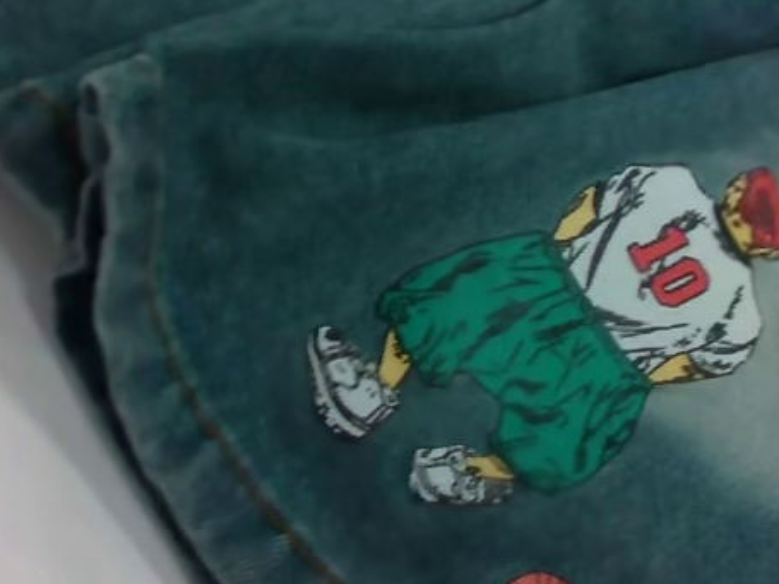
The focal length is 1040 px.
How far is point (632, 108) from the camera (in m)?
0.262
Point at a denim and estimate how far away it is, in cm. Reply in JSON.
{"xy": [264, 112], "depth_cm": 20.9}
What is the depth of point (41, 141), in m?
0.182
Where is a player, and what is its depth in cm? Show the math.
Location: (618, 305)
Edge pixels: (518, 235), (619, 447)
Apparent span = sqrt((619 - 518)**2 + (447 - 235)**2) = 235 px
True span ~ 5.5 cm
Depth = focal length * true span / apparent span = 1040 * 5.5 / 235 = 24.3 cm
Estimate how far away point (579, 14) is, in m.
0.262
